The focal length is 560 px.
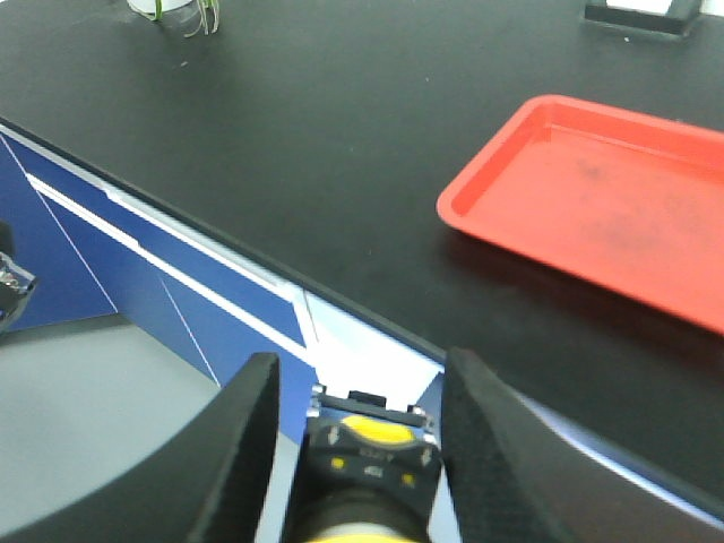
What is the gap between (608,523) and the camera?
62 millimetres

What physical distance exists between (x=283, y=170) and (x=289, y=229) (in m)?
0.112

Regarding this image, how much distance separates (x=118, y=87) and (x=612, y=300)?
81.5 centimetres

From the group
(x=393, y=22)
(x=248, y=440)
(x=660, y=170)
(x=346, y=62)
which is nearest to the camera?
(x=248, y=440)

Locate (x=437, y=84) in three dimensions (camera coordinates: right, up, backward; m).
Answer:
(0.107, 0.245, -0.814)

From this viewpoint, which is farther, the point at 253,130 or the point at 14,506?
the point at 14,506

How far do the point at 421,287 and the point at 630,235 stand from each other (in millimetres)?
217

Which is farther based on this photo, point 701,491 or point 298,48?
point 298,48

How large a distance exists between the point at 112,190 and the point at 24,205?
0.569m

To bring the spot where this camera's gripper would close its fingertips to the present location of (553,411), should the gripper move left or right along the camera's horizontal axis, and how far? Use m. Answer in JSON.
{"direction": "right", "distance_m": 0.148}

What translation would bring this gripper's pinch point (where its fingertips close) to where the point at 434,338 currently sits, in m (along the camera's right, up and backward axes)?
(0.064, -0.046, -0.378)

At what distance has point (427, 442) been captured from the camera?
11.7 cm

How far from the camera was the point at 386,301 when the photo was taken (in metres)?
0.540

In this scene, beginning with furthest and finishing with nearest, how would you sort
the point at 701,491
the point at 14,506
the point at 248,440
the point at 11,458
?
the point at 11,458
the point at 14,506
the point at 701,491
the point at 248,440

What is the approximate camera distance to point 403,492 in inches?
4.84

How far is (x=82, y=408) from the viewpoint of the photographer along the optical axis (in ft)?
4.553

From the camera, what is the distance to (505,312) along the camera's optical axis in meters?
0.500

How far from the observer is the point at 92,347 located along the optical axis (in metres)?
1.515

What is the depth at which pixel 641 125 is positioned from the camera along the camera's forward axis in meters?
0.639

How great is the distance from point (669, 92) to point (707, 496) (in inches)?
20.93

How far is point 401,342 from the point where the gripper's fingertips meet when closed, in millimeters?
401

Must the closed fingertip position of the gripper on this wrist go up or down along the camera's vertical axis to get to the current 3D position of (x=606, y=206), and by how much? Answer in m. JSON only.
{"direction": "up", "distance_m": 0.079}

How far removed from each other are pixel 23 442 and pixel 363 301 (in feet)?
3.958

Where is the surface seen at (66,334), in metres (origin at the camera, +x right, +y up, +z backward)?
(-0.822, -0.225, -1.560)

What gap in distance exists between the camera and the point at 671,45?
81.6 cm

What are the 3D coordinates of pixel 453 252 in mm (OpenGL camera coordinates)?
(92, 0, -574)

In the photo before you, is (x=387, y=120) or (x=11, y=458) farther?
(x=11, y=458)
